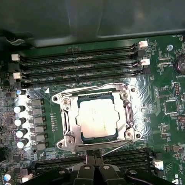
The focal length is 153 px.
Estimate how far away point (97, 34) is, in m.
0.171
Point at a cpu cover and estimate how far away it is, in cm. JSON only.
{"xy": [70, 116], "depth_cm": 17.8}
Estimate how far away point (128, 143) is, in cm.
18.4
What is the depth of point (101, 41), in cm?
18.8
